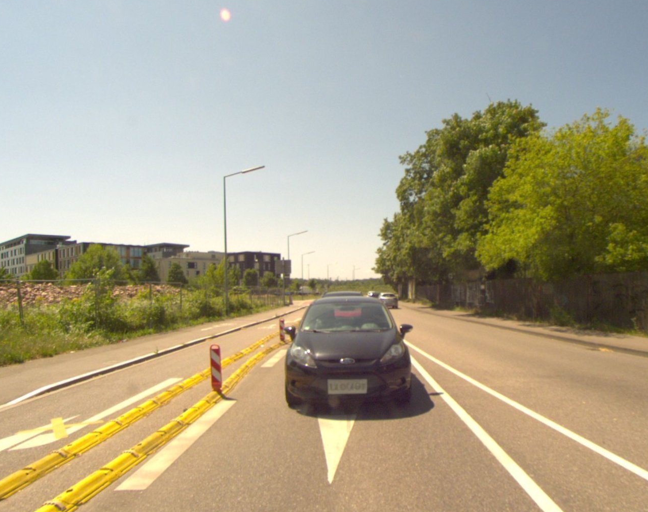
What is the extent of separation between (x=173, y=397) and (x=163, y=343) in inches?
340

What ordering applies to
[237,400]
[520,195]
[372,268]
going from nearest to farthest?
1. [237,400]
2. [520,195]
3. [372,268]

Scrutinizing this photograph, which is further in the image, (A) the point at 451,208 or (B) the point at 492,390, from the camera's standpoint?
(A) the point at 451,208

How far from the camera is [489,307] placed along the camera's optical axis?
2672 centimetres

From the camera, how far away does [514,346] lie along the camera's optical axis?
13.5 metres

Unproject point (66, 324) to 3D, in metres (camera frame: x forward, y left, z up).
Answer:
(14.88, 7.99, -2.20)

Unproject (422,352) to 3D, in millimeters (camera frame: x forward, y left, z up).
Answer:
(11880, -2638, -2564)

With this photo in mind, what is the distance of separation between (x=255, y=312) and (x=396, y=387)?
1151 inches

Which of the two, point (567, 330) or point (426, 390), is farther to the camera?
point (567, 330)

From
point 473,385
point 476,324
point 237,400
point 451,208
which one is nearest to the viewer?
point 237,400

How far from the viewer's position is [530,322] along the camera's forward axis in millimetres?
20488

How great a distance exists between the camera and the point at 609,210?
16.4m

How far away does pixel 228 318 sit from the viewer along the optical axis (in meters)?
26.8

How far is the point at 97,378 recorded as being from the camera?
9.28 m

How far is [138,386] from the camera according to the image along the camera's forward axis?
28.1 ft

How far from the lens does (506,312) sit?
2421 cm

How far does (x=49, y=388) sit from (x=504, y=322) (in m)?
18.7

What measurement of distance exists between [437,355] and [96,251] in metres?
69.2

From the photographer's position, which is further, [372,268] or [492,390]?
[372,268]

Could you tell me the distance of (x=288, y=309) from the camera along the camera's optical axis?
1633 inches

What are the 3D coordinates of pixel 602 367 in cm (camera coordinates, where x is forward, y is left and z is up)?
(956, -614, -244)

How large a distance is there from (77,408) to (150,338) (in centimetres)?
980

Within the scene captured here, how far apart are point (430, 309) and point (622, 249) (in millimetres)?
20867
